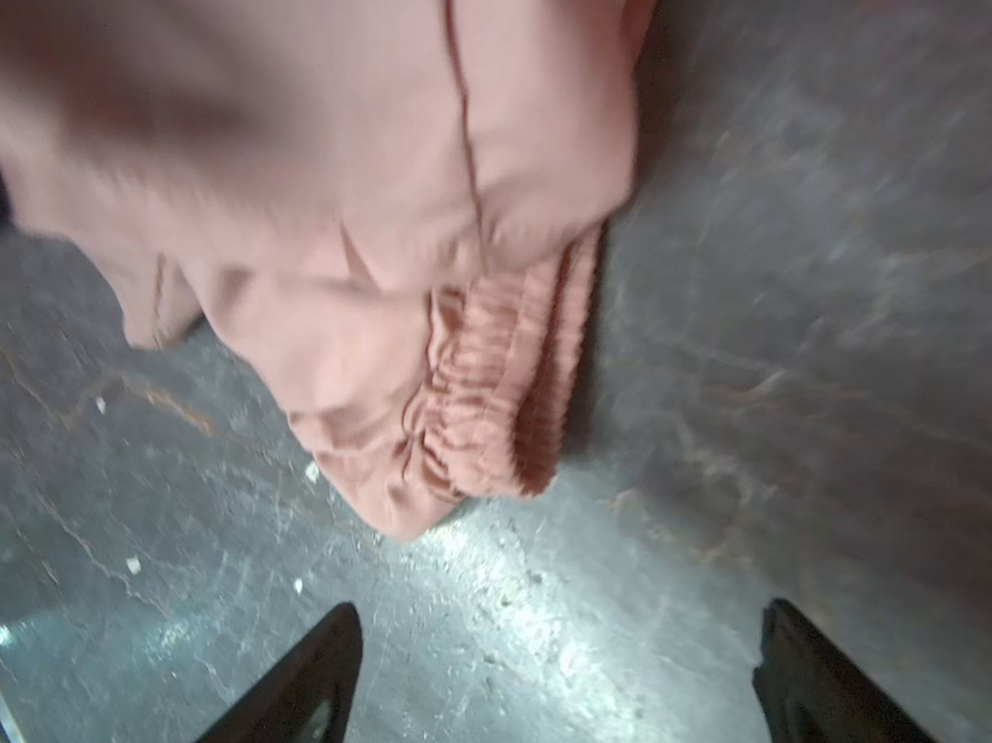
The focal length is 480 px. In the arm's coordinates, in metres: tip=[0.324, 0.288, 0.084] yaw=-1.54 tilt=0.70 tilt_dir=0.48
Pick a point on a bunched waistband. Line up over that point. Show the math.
Bunched waistband: at (499, 376)
Going straight down, the gripper lands at: (618, 556)
Gap right in the picture ~ -0.032 m
Gap up in the picture ~ 0.055 m
Picture right, in the arm's axes = (cos(yaw), sin(yaw)) = (cos(-1.54), sin(-1.54)) = (0.031, -1.000)
Picture up, in the arm's axes = (-sin(yaw), cos(yaw)) = (1.000, 0.031)
Move = gap right * picture right + gap up * picture up = -0.032 * (0.031, -1.000) + 0.055 * (1.000, 0.031) = (0.054, 0.034) m
New position = tip + move = (0.324, 0.288) + (0.054, 0.034) = (0.378, 0.322) m
Distance to move = sqrt(0.054**2 + 0.034**2) = 0.064 m
Lined up already (within 0.02 m)? 0.064 >= 0.02, so no
